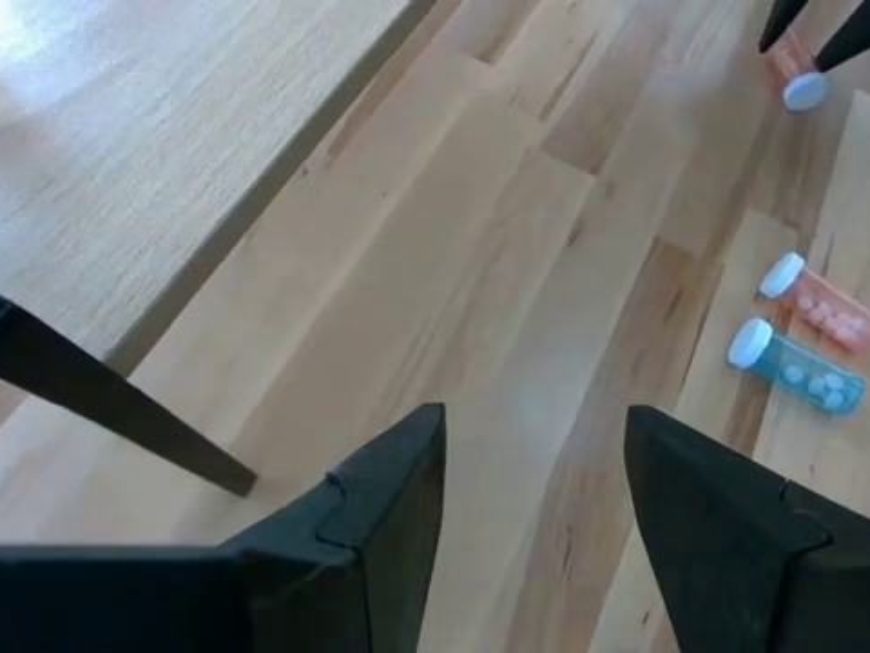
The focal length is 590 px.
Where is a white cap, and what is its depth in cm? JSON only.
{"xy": [753, 338], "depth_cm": 29.4}
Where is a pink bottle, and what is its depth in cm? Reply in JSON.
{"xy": [792, 283], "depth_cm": 31.7}
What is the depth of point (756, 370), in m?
0.300
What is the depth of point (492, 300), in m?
0.303
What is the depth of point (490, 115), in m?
0.350
